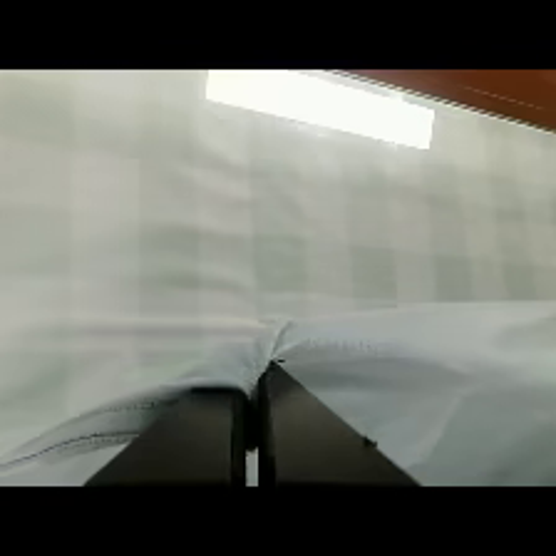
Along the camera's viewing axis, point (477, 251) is 18.9 in out.
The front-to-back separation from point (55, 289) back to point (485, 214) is 6.8 in.
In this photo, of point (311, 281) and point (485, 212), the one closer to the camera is point (311, 281).
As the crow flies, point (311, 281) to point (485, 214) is 7.4 in.
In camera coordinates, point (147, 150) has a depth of 14.4 in.
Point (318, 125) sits 17.0 in from the camera.
